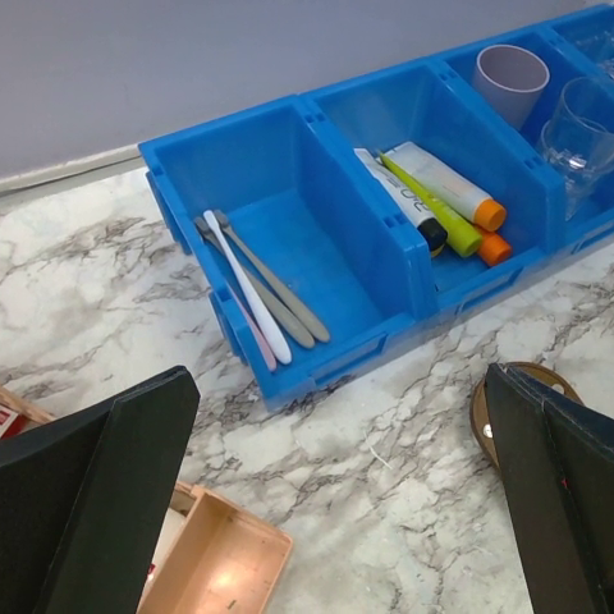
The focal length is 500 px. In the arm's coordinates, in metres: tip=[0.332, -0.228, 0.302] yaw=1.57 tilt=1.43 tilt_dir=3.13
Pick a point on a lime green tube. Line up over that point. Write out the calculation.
Lime green tube: at (463, 237)
Spot straight below the gripper: (320, 527)
Offset right in the picture ~ 0.130 m
Offset up in the picture ~ 0.260 m
Picture right, in the arm's axes = (cos(yaw), sin(yaw)) = (cos(1.57), sin(1.57)) = (0.001, 1.000)
Picture up, in the arm's axes = (-sin(yaw), cos(yaw)) = (-1.000, 0.001)
Move = offset right * picture right + offset up * picture up = 0.130 * (0.001, 1.000) + 0.260 * (-1.000, 0.001) = (-0.260, 0.130) m
Target = tip + move = (0.332, -0.228) + (-0.260, 0.130) = (0.072, -0.098) m
Distance to move = sqrt((-0.260)**2 + 0.130**2) = 0.291 m
Lined up already (within 0.02 m)? 0.291 >= 0.02, so no
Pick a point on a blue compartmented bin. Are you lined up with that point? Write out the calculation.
Blue compartmented bin: at (275, 165)
Spot straight below the gripper: (320, 527)
Offset right in the picture ~ -0.059 m
Offset up in the picture ~ 0.333 m
Picture right, in the arm's axes = (cos(yaw), sin(yaw)) = (cos(1.57), sin(1.57)) = (0.001, 1.000)
Picture up, in the arm's axes = (-sin(yaw), cos(yaw)) = (-1.000, 0.001)
Move = offset right * picture right + offset up * picture up = -0.059 * (0.001, 1.000) + 0.333 * (-1.000, 0.001) = (-0.333, -0.059) m
Target = tip + move = (0.332, -0.228) + (-0.333, -0.059) = (-0.001, -0.287) m
Distance to move = sqrt((-0.333)**2 + (-0.059)**2) = 0.338 m
Lined up (within 0.02 m)? 0.338 >= 0.02, so no
